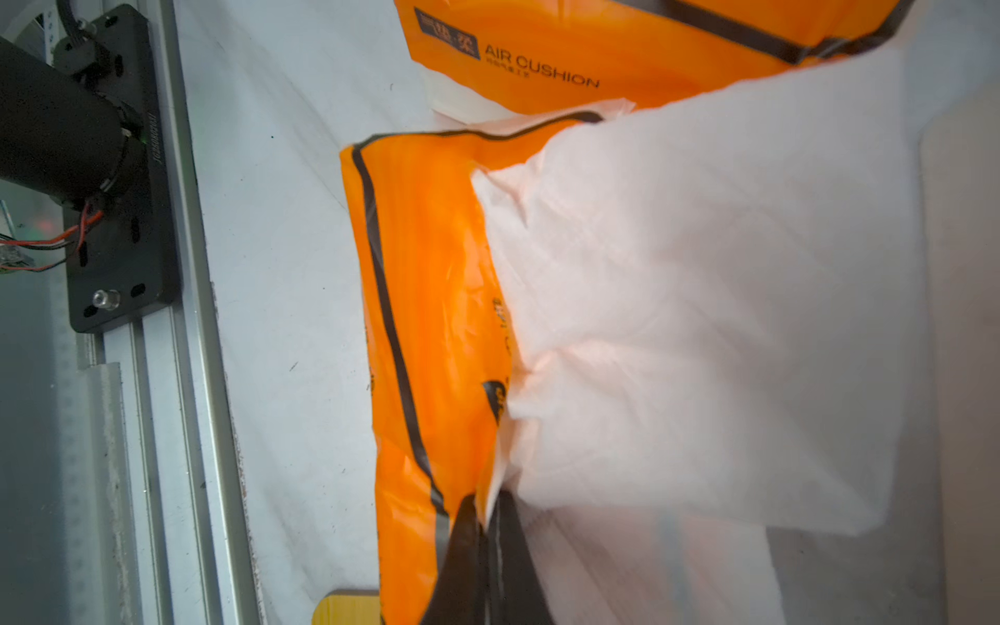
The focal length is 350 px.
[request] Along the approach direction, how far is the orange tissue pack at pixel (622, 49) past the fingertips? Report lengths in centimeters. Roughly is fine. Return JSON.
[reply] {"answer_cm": 6}
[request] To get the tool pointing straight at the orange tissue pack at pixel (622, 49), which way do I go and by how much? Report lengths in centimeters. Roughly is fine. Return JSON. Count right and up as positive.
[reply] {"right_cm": 4, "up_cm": 11}
